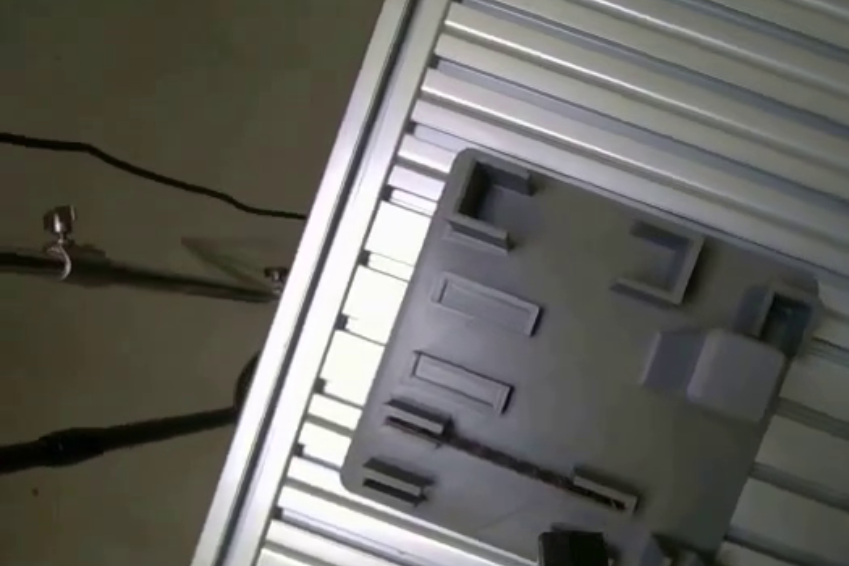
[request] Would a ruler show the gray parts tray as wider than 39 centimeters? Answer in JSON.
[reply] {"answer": false}
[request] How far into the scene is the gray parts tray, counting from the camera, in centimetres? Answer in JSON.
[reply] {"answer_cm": 35.8}
